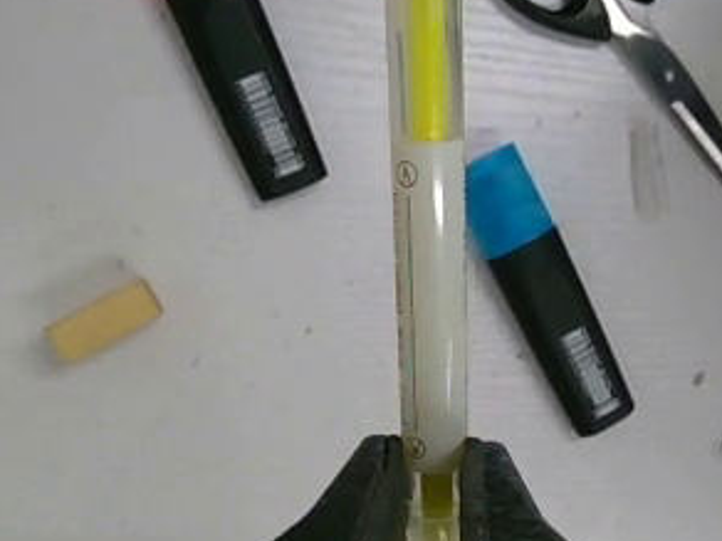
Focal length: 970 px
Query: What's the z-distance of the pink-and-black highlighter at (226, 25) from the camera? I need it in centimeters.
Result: 31.2 cm.
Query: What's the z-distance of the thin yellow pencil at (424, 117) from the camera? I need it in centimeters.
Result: 12.8 cm.
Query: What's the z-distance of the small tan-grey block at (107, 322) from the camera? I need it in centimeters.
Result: 30.0 cm.
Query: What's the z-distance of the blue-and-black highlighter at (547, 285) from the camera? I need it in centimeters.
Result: 32.4 cm.
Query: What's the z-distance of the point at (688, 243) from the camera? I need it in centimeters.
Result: 34.7 cm.
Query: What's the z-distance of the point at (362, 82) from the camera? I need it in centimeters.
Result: 33.2 cm.
